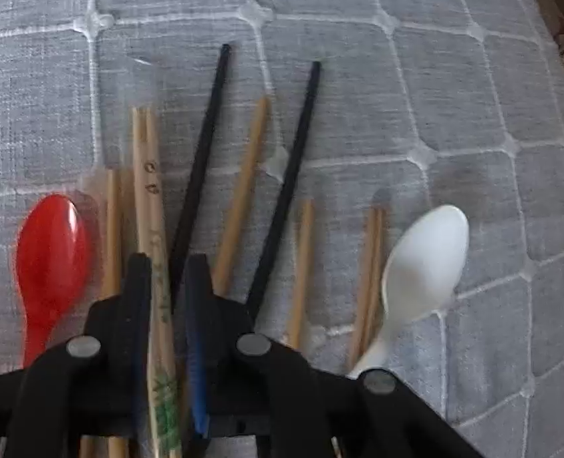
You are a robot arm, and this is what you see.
the camera and the spot at (510, 157) less than 48 centimetres apart?
Answer: yes
distance from camera to the spot at (278, 100) in cm? Tell me briefly.
Answer: About 16.6 centimetres.
Give me the depth of the spot at (476, 62). Report lengths in cm. Tell me briefly.
Answer: Estimated at 20.9 centimetres.
Please tell me the depth of the spot at (431, 401) as seen from the camera. Report lengths in cm. Tell me briefly.
Answer: Approximately 18.0 centimetres.
How far back from the lens is the spot at (263, 163) in cm? Tell me briefly.
Answer: Looks like 16.1 centimetres.
What is the true 3D distance from the spot at (278, 100) to the spot at (376, 339) in cm? Tell me briefly.
Answer: Somewhere around 11.0 centimetres.
What depth does the camera see the spot at (333, 104) at in cm? Tell me briefly.
Answer: Its depth is about 17.4 centimetres.
How far is the spot at (376, 339) from me, looking through this camera in cm? Tell me briefly.
Answer: I'd say 17.1 centimetres.
